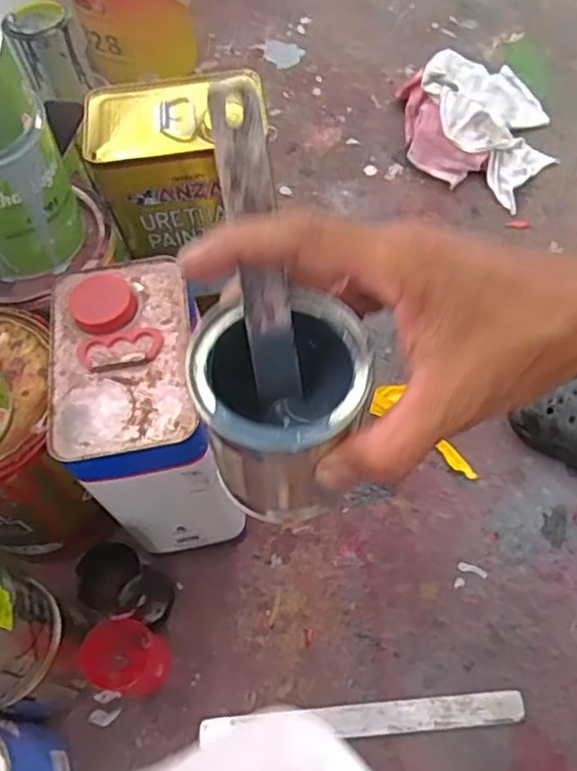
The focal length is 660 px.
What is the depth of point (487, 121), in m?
0.865
